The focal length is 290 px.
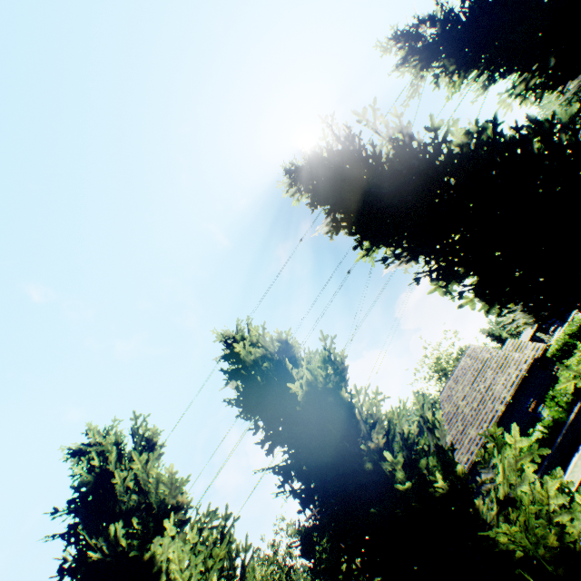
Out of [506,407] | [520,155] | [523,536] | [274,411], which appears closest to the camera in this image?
[523,536]

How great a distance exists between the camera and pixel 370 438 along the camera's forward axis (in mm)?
5094

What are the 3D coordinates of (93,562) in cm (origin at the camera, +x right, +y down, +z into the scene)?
(-412, 570, 609)

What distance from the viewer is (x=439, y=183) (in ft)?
21.8

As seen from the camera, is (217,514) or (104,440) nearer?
(217,514)

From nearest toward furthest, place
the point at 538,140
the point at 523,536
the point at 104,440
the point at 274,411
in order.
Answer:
1. the point at 523,536
2. the point at 538,140
3. the point at 274,411
4. the point at 104,440

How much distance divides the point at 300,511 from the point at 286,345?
3.28 m

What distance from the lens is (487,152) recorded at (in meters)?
5.59

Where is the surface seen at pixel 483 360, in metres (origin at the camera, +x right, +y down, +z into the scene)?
(16.33, 5.96, 24.59)

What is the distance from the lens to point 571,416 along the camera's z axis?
54.4 ft

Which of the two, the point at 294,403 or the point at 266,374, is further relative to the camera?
the point at 266,374

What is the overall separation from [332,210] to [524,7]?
676cm

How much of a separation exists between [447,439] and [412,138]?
24.2 m

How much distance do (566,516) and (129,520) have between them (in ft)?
31.1

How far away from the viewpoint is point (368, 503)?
192 inches

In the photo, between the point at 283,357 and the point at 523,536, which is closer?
the point at 523,536

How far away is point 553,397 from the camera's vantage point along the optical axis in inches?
725

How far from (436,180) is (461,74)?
495 cm

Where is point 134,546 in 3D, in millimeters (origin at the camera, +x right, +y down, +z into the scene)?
(-3494, 5756, 6520)

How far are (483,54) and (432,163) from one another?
513 centimetres

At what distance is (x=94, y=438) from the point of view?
922cm

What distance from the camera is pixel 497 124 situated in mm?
5191

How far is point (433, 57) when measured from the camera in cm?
912
